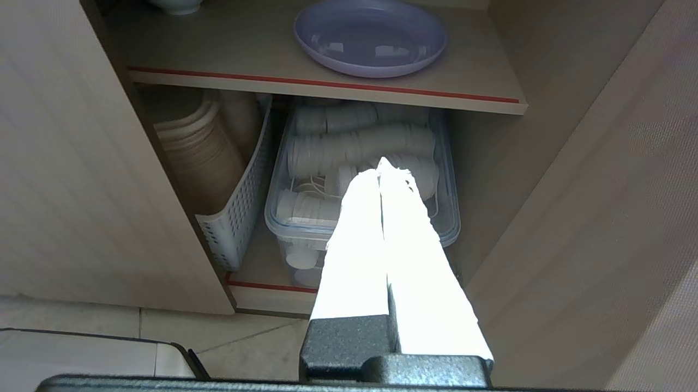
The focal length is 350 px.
### Work out how far point [594, 129] is from the camera's viewpoint.
[1] 28.9 cm
[2] 11.2 cm
[3] 18.0 cm
1

### In this picture, how far from the camera is point [529, 93]?
[1] 24.3 cm
[2] 40.0 cm
2

### What depth would a depth sensor at the camera report for point [625, 89]?
[1] 80.3 cm
[2] 45.5 cm
[3] 14.7 cm
[4] 25.8 cm
4

### Is point [337, 78] more than 69 cm from where the picture was taken?
[1] Yes
[2] No
2

### Is it the case that point [244, 212] lies farther from the camera than point [668, 155]?
[1] No
[2] Yes
2

